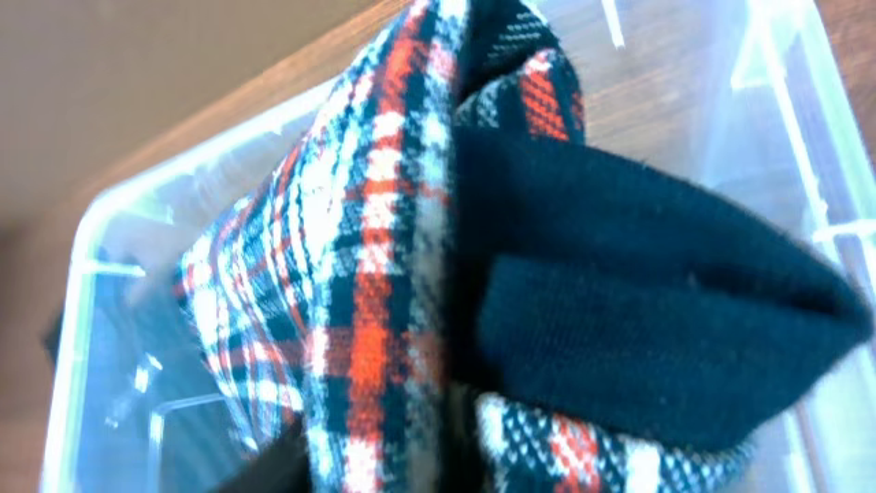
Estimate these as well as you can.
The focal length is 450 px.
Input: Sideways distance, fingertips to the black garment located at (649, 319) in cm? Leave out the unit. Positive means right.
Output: +2.9
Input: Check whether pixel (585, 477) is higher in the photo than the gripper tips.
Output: no
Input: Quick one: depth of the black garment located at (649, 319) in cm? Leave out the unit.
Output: 5.8
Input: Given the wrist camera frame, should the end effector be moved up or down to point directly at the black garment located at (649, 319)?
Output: up
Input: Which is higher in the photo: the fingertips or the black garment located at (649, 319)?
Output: the black garment located at (649, 319)
